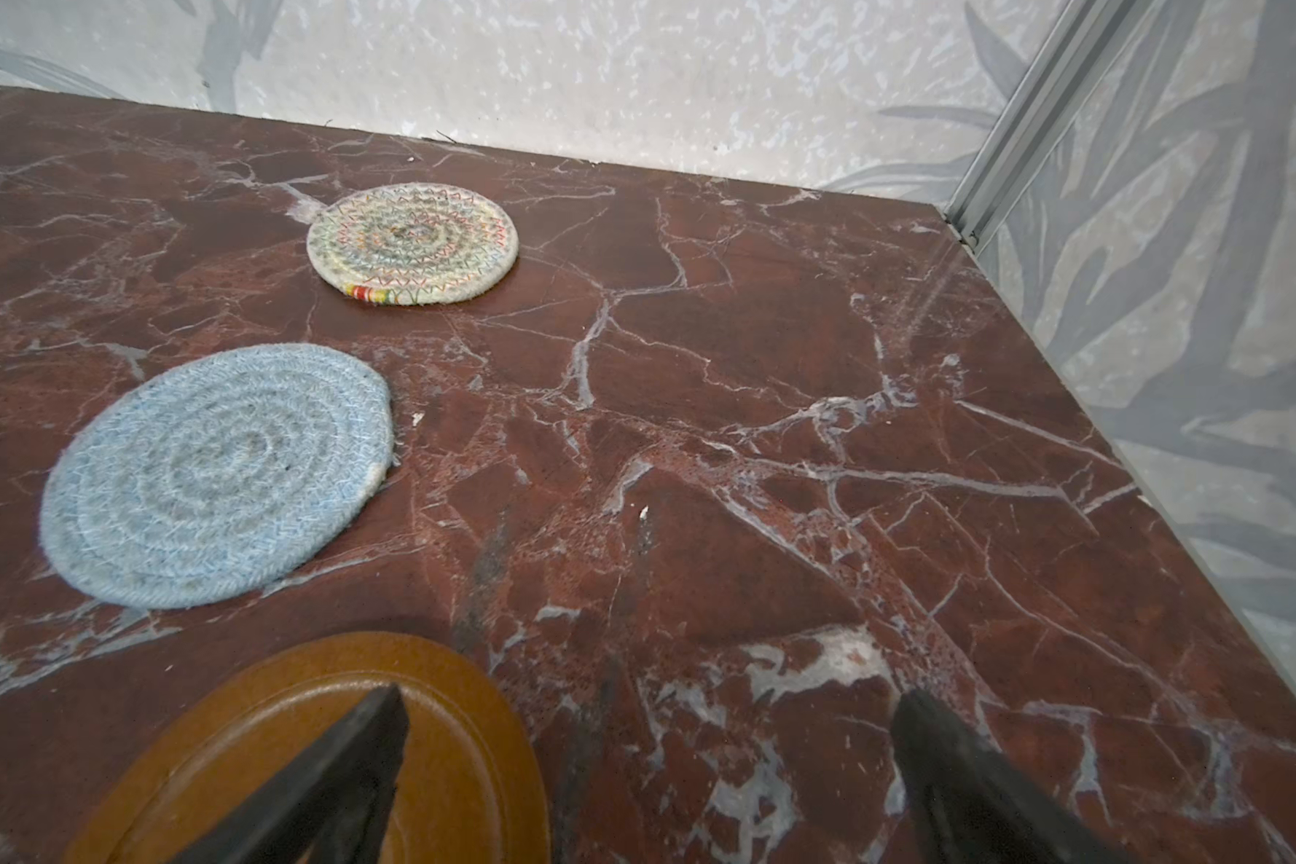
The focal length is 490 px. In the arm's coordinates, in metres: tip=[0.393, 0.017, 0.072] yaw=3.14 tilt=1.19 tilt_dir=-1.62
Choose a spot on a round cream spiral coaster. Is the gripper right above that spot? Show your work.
Round cream spiral coaster: at (405, 242)
Where the gripper would land: (610, 772)
Error right in the picture ≈ -0.119 m
Error up in the picture ≈ 0.225 m
Picture right, in the arm's axes = (cos(yaw), sin(yaw)) = (cos(3.14), sin(3.14)) = (-1.000, 0.002)
Picture up, in the arm's axes = (-sin(yaw), cos(yaw)) = (-0.002, -1.000)
Move = error right · picture right + error up · picture up = -0.119 · (-1.000, 0.002) + 0.225 · (-0.002, -1.000) = (0.119, -0.225) m
Target = tip + move = (0.393, 0.017) + (0.119, -0.225) = (0.512, -0.208) m
Length of the move = √(0.119² + (-0.225)²) = 0.255 m
Lined up (within 0.02 m)? 0.255 ≥ 0.02, so no
